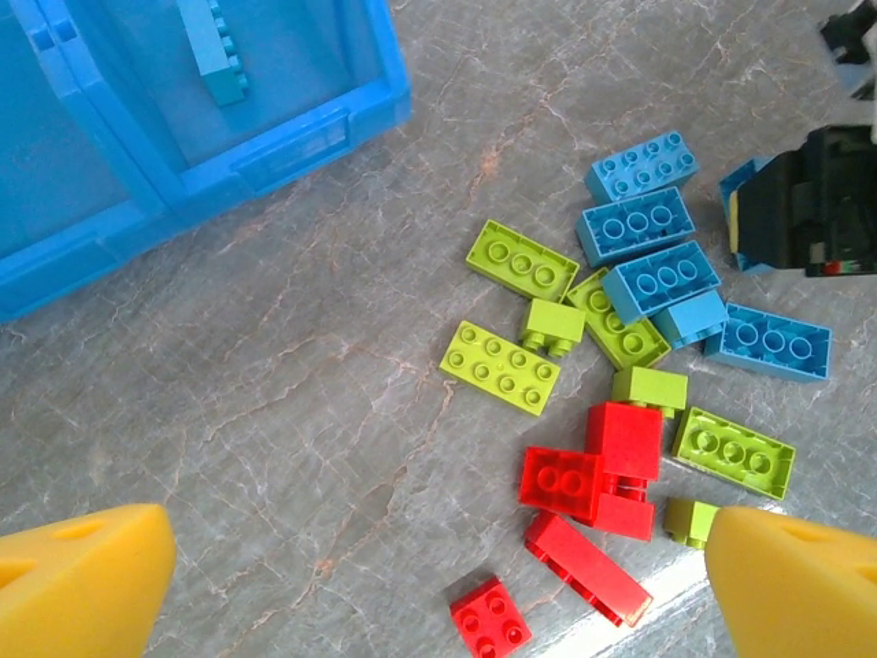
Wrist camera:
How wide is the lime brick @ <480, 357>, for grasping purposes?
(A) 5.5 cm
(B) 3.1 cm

B

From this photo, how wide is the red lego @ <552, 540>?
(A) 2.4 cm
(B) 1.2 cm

A

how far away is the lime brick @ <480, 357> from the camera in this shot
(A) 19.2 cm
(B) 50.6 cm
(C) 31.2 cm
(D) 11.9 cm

C

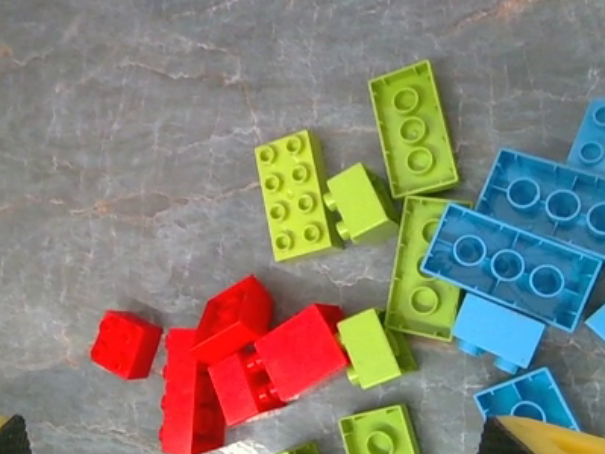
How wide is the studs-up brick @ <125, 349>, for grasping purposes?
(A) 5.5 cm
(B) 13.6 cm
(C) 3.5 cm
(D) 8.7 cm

C

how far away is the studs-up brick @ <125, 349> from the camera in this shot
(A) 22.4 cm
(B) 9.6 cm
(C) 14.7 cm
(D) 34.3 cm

D

